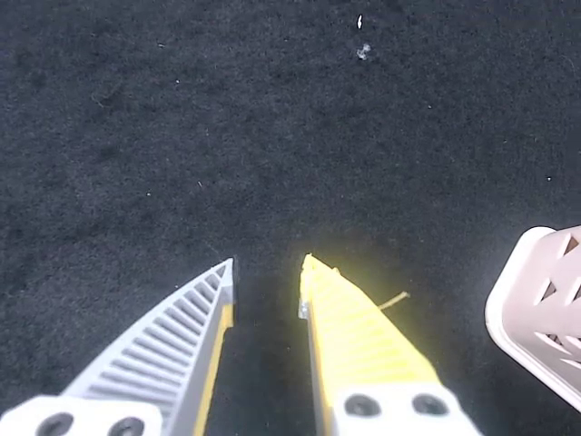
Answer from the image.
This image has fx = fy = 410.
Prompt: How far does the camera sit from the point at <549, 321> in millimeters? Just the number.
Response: 178

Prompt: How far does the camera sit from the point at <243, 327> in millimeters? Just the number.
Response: 183

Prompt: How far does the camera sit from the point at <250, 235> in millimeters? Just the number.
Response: 192

